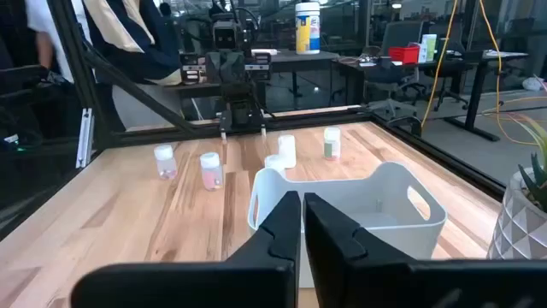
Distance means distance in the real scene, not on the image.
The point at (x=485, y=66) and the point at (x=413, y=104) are 86.4 centimetres apart.
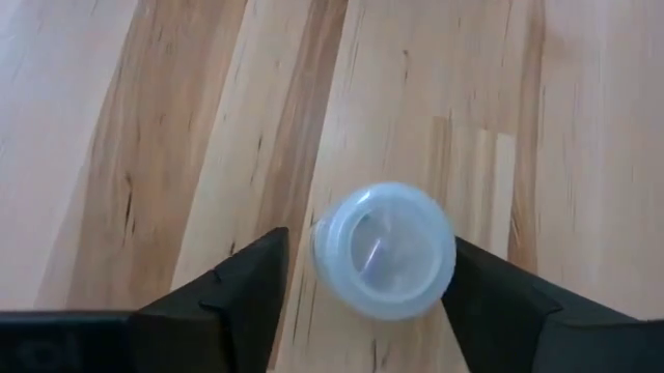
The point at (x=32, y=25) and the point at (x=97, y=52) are 2.8 centimetres apart.
